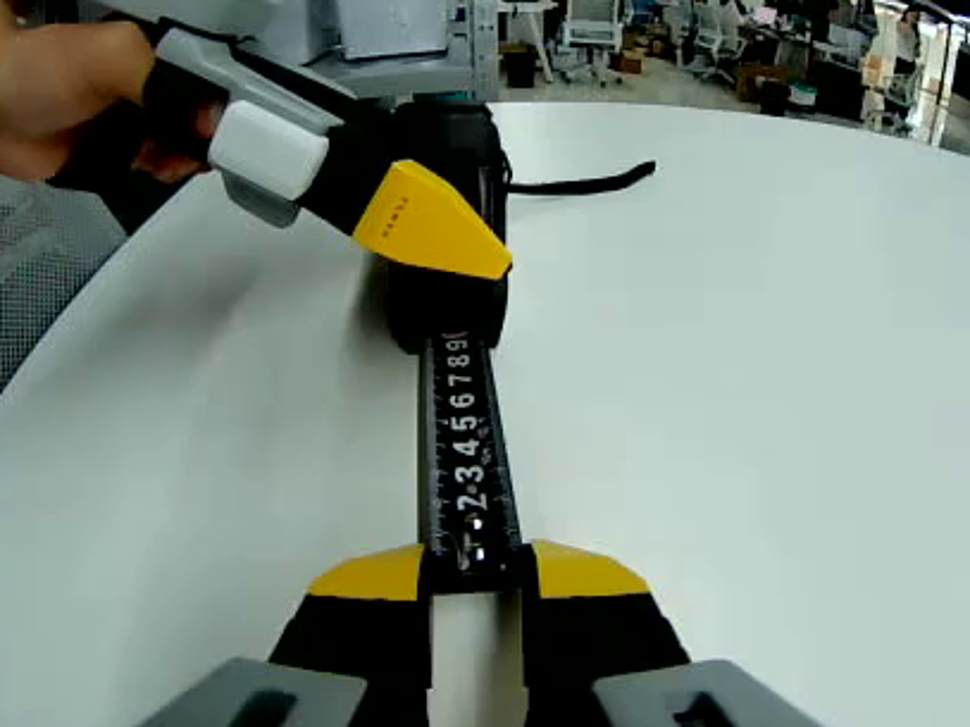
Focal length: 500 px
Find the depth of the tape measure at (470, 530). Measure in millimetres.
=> 118 millimetres
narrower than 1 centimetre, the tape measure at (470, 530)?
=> no
